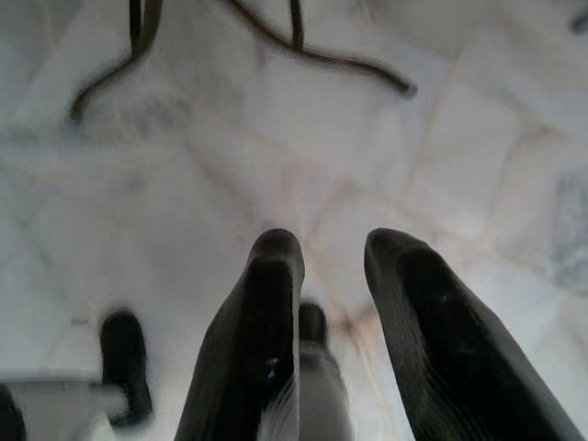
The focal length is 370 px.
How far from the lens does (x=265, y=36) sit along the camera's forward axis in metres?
0.505

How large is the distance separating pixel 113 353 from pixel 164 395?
0.366ft

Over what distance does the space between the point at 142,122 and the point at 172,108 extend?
0.202 ft

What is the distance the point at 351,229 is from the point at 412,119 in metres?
0.236

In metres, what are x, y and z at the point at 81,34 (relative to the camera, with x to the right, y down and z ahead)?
(-0.471, -0.401, 0.814)

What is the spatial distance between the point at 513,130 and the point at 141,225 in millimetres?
702

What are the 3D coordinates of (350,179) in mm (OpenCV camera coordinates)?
(100, -65, 666)

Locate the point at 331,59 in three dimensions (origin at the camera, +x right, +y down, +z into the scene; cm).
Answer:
(5.6, -24.1, 56.9)

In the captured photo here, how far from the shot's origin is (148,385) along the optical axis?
623mm

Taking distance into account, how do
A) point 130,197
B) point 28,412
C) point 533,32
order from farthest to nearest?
point 533,32 → point 130,197 → point 28,412

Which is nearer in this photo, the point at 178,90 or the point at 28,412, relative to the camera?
the point at 28,412

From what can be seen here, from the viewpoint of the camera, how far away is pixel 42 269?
0.666 meters

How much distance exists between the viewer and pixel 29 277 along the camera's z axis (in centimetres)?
66.6

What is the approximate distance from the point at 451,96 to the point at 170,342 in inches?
26.68

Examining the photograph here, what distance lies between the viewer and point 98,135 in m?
0.707

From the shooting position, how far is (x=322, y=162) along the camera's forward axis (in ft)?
2.211

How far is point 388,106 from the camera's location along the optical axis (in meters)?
0.690

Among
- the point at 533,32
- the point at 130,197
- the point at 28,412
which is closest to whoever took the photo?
the point at 28,412

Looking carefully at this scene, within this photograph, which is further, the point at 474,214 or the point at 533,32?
the point at 533,32

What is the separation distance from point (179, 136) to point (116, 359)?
0.398m

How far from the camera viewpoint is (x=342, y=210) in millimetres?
657

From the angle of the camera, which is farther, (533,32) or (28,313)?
(533,32)

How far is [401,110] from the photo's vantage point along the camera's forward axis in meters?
0.688
